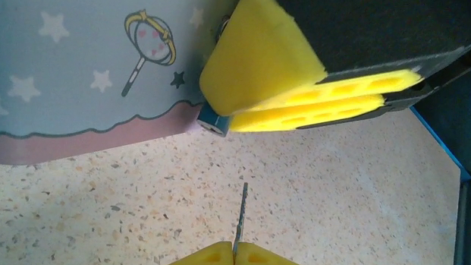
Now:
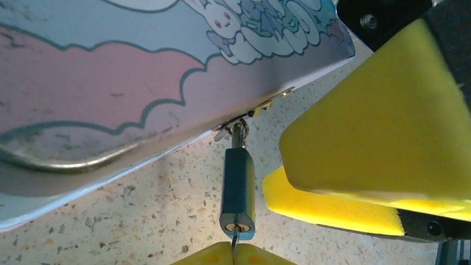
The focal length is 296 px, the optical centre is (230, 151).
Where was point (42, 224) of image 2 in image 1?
out of view
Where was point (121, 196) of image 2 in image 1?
[173, 237]
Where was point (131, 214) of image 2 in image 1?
[182, 249]
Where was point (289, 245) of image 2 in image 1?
[306, 254]
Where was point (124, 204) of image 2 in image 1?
[176, 243]
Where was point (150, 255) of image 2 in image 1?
out of view
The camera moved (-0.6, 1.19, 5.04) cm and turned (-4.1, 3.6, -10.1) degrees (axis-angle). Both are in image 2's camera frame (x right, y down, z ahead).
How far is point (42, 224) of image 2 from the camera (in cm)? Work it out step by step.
Match in image 1: out of view, so can't triangulate
Estimated depth ~ 10.1 cm
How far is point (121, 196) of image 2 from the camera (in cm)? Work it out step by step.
Match in image 1: (173, 237)
Lens distortion: small
With the camera's turn undone = (173, 237) rotated by (4.1, -3.6, 10.1) degrees = (142, 203)
Disparity in x = 142 - 121 = 21 px
Pixels from centre = 142 - 230 = -88 px
Depth = (focal length * move right - pixels from centre * move ahead) / disparity = (296 * (-0.6) - (-88) * 5.04) / 21 = (-177.6 - (-443.52)) / 21 = 265.92 / 21 = 12.7 cm
